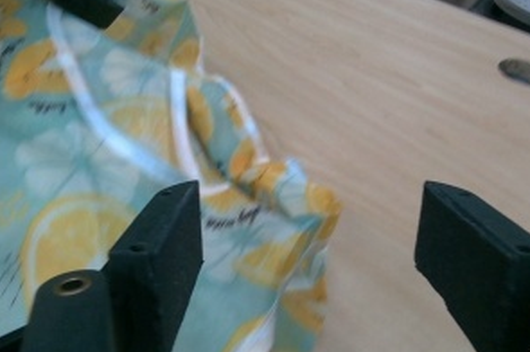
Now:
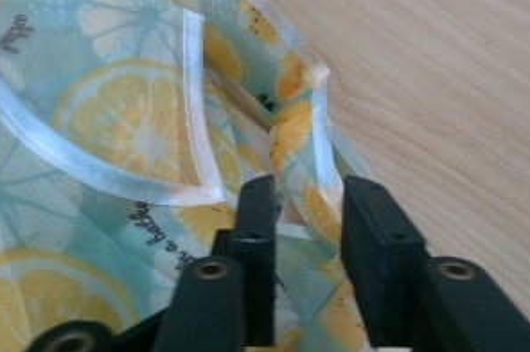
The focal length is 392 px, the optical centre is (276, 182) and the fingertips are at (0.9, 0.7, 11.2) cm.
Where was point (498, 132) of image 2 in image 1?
[397, 176]
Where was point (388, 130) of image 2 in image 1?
[318, 176]
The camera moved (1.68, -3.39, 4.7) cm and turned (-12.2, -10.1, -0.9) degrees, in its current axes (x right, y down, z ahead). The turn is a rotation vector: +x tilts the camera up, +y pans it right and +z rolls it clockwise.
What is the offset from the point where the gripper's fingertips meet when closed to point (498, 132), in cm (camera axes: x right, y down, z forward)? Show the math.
In image 1: (397, 176)
Lens distortion: small
Corrected for the turn = (397, 176) rotated by (12.2, 10.1, 0.9) degrees = (484, 90)
Parallax in y = 90 − 132 = -42 px
Pixels from centre = 90 − 182 = -92 px
Depth = (focal length × move down − pixels from centre × move ahead) / parallax = (392 × (-3.39) − (-92) × 4.7) / (-42) = (-1328.88 − (-432.4)) / (-42) = -896.48 / (-42) = 21.3 cm
Right of the camera ≈ 12.2 cm
Down from the camera ≈ -2.8 cm
Offset = (right, down, depth) − fingertips = (12.2, -2.8, 21.3) − (0.9, 0.7, 11.2) = (11.3, -3.5, 10.1) cm
If I closed now, would that point be between the fingertips? no
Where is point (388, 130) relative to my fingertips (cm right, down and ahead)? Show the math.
In image 1: (318, 176)
Lens distortion: small
Corrected for the turn = (318, 176) rotated by (12.2, 10.1, 0.9) degrees = (393, 90)
Parallax in y = 90 − 130 = -40 px
Pixels from centre = 90 − 182 = -92 px
Depth = (focal length × move down − pixels from centre × move ahead) / parallax = (392 × (-3.39) − (-92) × 4.7) / (-40) = (-1328.88 − (-432.4)) / (-40) = -896.48 / (-40) = 22.4 cm
Right of the camera = (x − centre x) × depth / focal length = (388 − 276) × 22.4 / 392 = 6.4 cm
Down from the camera = (y − centre y) × depth / focal length = (130 − 182) × 22.4 / 392 = -3.0 cm
Offset = (right, down, depth) − fingertips = (6.4, -3.0, 22.4) − (0.9, 0.7, 11.2) = (5.5, -3.7, 11.2) cm
If I closed now, would that point be between the fingertips? no
